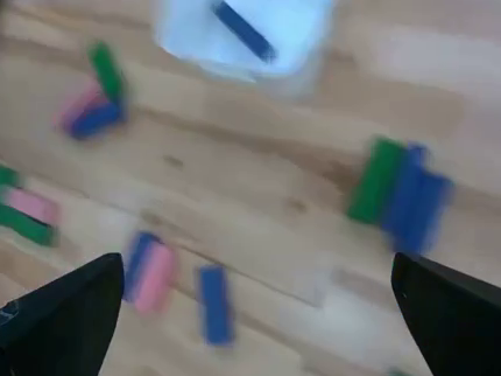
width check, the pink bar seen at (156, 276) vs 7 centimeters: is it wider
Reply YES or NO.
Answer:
NO
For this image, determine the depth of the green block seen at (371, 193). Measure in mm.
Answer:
Its depth is about 324 millimeters.
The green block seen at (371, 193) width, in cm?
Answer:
I'd put it at 2.7 centimeters.
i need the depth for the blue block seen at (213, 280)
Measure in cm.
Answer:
Around 37.2 centimeters.
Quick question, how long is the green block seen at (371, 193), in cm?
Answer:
Roughly 7.3 centimeters.
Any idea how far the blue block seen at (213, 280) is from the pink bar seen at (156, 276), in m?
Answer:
I'd say 0.064 meters.
